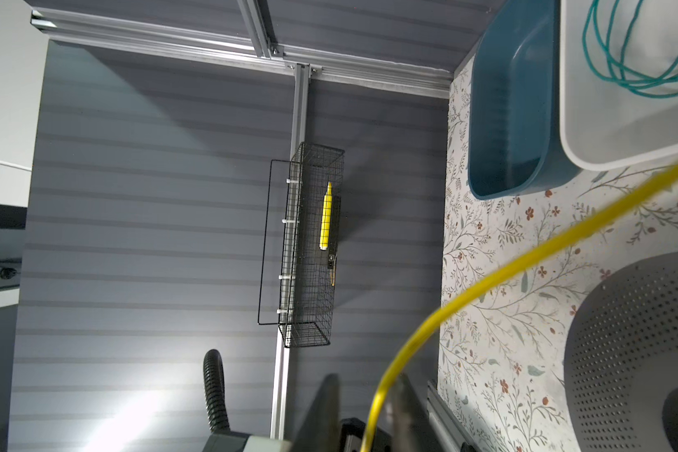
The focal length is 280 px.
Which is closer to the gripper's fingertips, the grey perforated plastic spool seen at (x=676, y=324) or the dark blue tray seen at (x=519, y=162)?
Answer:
The grey perforated plastic spool
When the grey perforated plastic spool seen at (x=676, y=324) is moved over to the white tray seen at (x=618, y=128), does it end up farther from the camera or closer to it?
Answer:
Farther
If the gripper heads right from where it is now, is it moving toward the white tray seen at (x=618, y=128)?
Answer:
Yes
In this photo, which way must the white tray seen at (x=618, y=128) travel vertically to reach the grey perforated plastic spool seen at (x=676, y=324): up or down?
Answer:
Down
